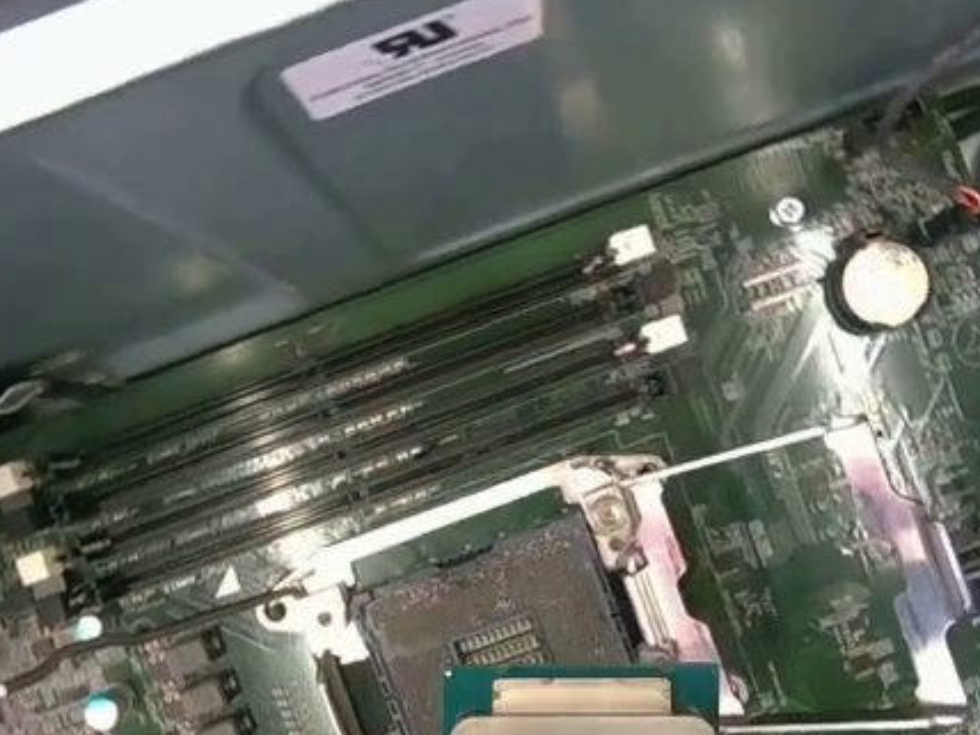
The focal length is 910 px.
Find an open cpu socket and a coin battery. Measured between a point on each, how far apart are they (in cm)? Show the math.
Open cpu socket: at (484, 626), depth ≈ 21.4 cm
Coin battery: at (878, 282), depth ≈ 20.9 cm
Difference across the image ≈ 12.2 cm
Depth difference = 21.4 - 20.9 = 0.5 cm
Distance = sqrt(difference across the image^2 + depth difference^2) = sqrt(12.2^2 + 0.5^2) = 12.2 cm
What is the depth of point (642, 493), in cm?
20.9
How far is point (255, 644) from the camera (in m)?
0.217
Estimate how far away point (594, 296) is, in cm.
21.2
